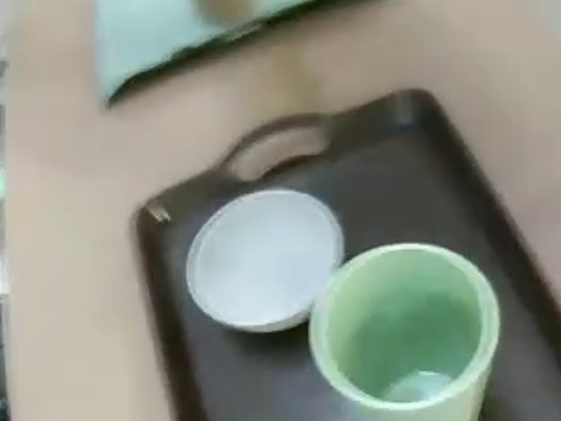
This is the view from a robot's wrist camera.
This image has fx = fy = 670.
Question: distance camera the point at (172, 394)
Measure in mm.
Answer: roughly 484 millimetres

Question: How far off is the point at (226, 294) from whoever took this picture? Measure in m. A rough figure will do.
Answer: roughly 0.49 metres

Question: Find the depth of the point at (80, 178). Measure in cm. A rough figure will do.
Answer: roughly 68 centimetres

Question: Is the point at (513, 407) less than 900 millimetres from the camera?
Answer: yes

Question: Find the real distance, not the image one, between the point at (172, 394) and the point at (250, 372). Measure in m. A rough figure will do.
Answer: roughly 0.06 metres

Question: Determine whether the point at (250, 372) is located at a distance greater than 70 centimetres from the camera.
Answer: no

